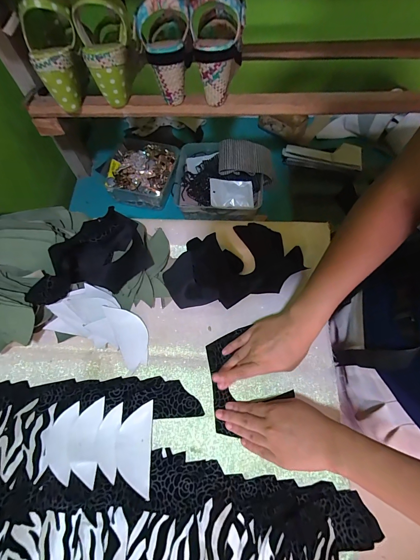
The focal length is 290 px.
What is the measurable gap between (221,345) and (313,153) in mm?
561

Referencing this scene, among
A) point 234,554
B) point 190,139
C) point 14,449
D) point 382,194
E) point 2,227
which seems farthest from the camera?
point 190,139

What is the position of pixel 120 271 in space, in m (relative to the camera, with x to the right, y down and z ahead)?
(-0.149, -0.015, 0.469)

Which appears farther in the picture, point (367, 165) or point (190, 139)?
point (190, 139)

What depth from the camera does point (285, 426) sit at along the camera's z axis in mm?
353

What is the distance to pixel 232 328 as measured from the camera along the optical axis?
18.23 inches

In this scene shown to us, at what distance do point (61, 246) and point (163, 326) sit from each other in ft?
0.683

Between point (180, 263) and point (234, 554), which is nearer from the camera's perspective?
point (234, 554)

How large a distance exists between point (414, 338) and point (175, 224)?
0.386m

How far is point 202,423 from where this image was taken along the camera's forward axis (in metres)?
0.411

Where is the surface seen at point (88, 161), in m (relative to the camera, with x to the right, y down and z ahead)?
(-0.330, -0.322, 0.757)

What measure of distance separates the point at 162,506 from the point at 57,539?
0.425 feet

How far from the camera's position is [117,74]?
17.15 inches

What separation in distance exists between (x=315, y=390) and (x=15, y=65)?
74.4 centimetres

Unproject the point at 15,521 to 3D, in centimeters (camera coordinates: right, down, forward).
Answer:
(-24.2, 30.0, 35.7)

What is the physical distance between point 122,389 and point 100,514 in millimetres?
147

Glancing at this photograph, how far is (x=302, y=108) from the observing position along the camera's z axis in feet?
1.596

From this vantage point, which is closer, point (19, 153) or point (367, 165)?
point (19, 153)

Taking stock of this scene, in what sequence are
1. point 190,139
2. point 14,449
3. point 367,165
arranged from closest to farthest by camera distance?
point 14,449, point 367,165, point 190,139

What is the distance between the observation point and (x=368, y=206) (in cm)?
32.8

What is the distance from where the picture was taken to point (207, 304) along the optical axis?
47.2 cm

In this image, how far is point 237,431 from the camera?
398 mm

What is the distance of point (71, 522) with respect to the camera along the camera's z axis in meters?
0.359
